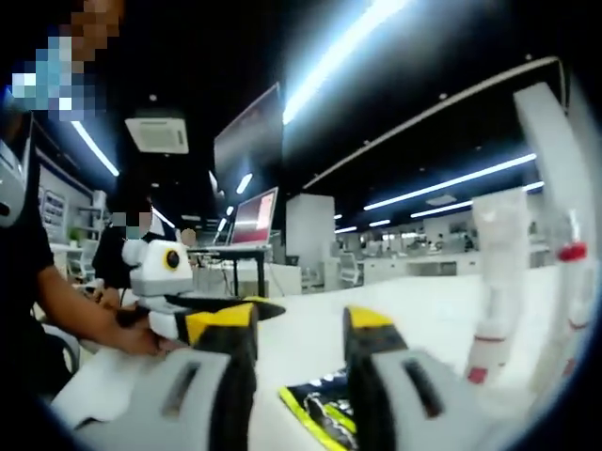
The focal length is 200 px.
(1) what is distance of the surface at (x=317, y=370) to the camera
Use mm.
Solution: The estimated depth of the surface at (x=317, y=370) from the camera is 194 millimetres.
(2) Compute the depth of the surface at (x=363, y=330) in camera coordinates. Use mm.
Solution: In camera coordinates, the surface at (x=363, y=330) has a depth of 75 millimetres.
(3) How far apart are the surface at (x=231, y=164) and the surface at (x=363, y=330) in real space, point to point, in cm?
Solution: The straight-line distance between the surface at (x=231, y=164) and the surface at (x=363, y=330) is 104.4 centimetres.
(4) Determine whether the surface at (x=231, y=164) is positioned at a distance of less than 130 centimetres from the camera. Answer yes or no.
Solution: Yes.
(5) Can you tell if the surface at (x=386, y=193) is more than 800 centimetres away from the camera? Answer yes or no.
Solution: No.
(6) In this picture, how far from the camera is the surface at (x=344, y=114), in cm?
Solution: The surface at (x=344, y=114) is at a depth of 238.8 centimetres.
